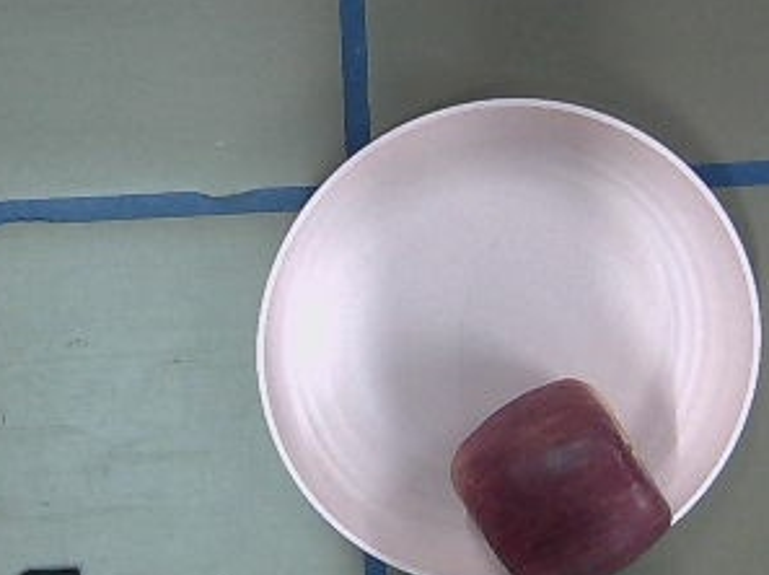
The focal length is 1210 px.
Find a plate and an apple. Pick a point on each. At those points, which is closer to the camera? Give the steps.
Plate: pixel (508, 247), depth: about 48.4 cm
Apple: pixel (555, 485), depth: about 43.0 cm
Depths: 43.0 < 48.4
Closer to the camera: apple
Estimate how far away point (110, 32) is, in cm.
46.5
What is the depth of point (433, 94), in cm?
47.4
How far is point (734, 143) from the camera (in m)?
0.48
